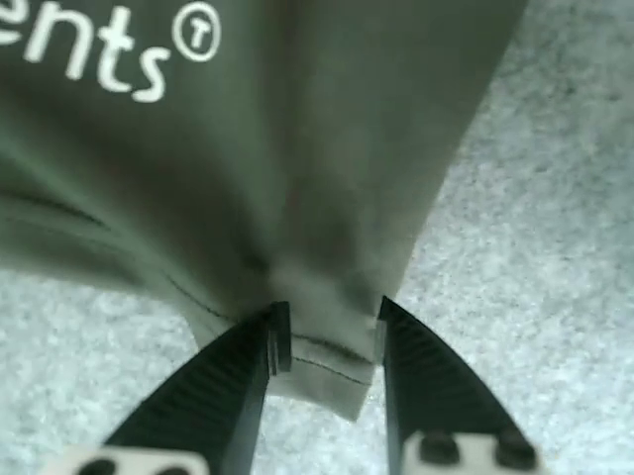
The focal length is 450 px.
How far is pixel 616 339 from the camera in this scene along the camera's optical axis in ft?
0.52

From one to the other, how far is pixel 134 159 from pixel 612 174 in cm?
13.7

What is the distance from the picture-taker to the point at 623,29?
0.385 ft

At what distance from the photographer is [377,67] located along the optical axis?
4.38 inches

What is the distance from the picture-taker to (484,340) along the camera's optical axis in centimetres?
15.8

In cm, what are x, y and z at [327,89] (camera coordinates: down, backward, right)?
(-3.5, -10.8, 0.4)

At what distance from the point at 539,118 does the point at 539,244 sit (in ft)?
0.13

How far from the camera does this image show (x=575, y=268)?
147 mm

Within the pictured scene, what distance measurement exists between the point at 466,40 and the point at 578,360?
12.1cm

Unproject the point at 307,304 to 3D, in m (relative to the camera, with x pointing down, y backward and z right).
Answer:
(0.021, -0.132, 0.000)

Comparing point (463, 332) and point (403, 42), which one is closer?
point (403, 42)

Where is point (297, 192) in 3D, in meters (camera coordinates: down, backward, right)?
(-0.011, -0.120, -0.003)

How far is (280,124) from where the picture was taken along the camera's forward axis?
0.11 meters

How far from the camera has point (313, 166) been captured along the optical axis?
116 millimetres

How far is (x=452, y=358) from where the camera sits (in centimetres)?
10.5

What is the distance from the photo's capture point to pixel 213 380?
0.326ft

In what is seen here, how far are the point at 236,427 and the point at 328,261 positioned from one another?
0.05 meters

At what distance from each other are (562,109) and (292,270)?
87 millimetres

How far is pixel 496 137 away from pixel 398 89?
0.03 meters
